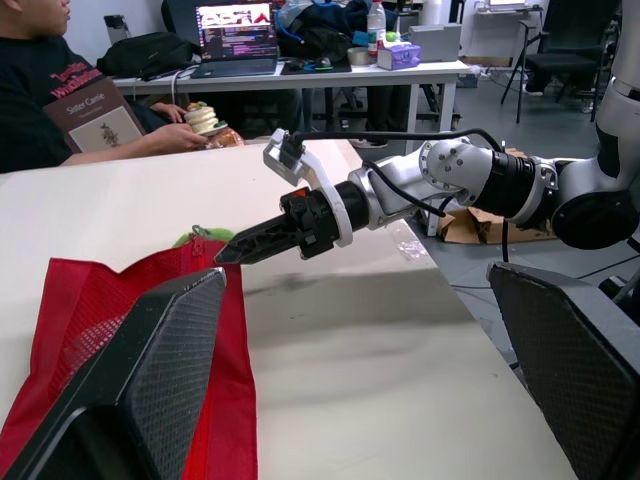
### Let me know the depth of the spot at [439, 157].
~33.9 cm

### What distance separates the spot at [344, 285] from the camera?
~37.3 cm

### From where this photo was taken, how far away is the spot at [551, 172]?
~34.0 cm

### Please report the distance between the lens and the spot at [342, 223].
~32.9 cm

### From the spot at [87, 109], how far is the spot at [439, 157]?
~89.7 cm

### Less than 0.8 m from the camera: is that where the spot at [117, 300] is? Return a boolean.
true

